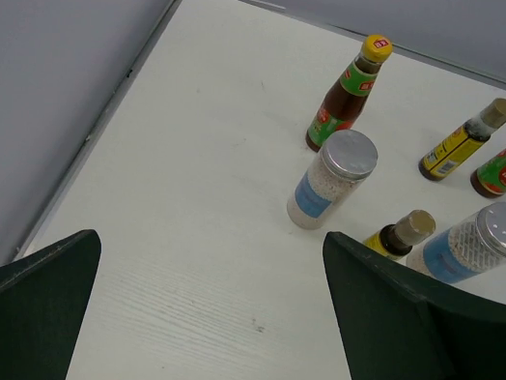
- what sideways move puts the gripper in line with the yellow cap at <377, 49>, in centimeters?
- 16.6 centimeters to the right.
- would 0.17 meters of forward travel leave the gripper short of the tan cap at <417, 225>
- No.
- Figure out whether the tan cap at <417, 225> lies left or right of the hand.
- Right.
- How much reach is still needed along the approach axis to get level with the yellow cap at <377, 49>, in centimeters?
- 29.1 centimeters.
